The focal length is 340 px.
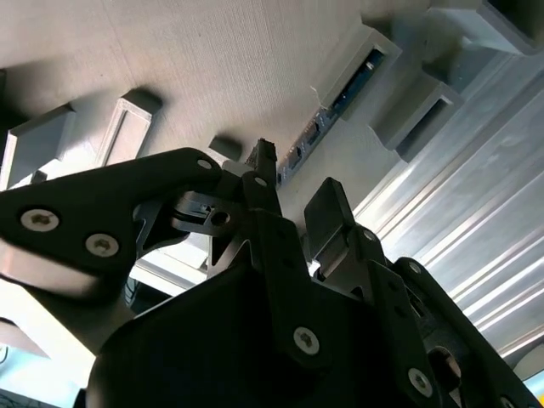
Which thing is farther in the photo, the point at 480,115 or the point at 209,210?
the point at 480,115

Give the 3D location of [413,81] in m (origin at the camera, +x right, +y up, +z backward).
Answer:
(0.067, 0.056, -0.157)

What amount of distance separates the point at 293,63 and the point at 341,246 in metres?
0.09

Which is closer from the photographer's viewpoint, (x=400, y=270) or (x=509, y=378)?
(x=509, y=378)

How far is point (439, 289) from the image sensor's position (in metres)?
0.12

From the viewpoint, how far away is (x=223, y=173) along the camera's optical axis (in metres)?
0.12

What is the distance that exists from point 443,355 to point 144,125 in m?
0.15

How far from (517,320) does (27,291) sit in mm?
300

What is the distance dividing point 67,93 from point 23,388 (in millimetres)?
2276

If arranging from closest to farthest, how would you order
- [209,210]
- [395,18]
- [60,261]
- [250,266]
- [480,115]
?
1. [60,261]
2. [250,266]
3. [209,210]
4. [395,18]
5. [480,115]

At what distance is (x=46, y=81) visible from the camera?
16.7 centimetres

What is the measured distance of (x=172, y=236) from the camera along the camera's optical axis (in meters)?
0.10

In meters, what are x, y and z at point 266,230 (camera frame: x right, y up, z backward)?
(-0.001, -0.008, -0.092)

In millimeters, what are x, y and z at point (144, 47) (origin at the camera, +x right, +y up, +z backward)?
(-59, 72, -156)

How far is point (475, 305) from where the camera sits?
24.0 cm

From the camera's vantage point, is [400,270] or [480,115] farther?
[480,115]

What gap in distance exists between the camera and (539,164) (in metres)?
0.18

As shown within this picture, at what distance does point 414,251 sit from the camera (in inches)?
8.56

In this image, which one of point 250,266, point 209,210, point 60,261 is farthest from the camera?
point 209,210

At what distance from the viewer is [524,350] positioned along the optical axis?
257 millimetres

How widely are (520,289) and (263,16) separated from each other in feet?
0.79

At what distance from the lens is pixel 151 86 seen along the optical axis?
165 millimetres

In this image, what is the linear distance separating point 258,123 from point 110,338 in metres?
0.13
